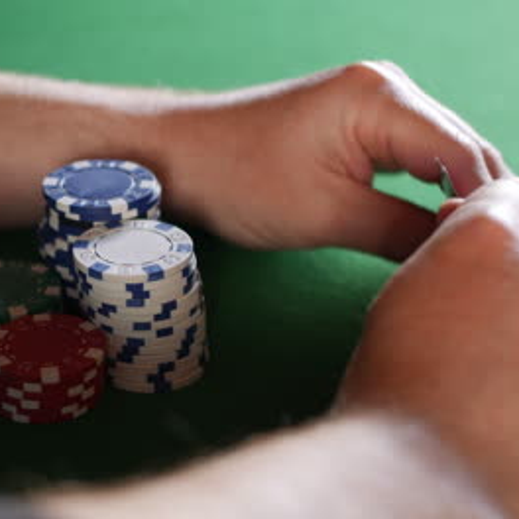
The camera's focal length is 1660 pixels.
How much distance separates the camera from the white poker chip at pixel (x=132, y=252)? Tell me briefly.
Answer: Somewhere near 0.551 m.
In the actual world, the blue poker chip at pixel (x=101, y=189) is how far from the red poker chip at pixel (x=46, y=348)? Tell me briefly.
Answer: Close to 0.074 m.
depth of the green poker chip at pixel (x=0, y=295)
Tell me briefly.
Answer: It's roughly 0.547 m from the lens.
